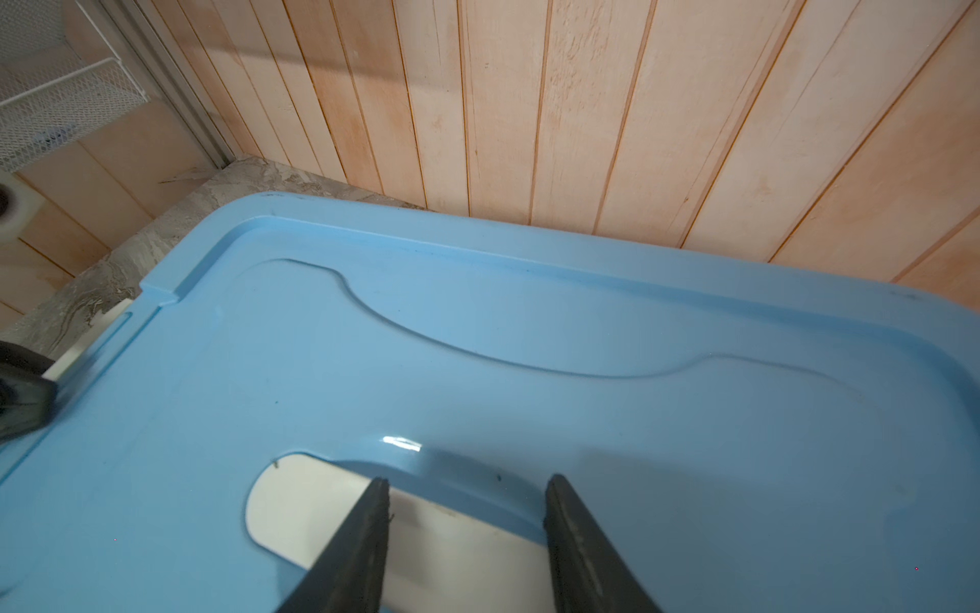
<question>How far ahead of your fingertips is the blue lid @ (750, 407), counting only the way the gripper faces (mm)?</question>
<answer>12 millimeters</answer>
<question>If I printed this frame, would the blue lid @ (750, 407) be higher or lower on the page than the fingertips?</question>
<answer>higher</answer>
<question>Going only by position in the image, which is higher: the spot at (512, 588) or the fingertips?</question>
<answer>the fingertips</answer>
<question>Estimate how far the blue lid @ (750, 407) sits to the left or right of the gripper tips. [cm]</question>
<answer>right by 8.3 centimeters</answer>
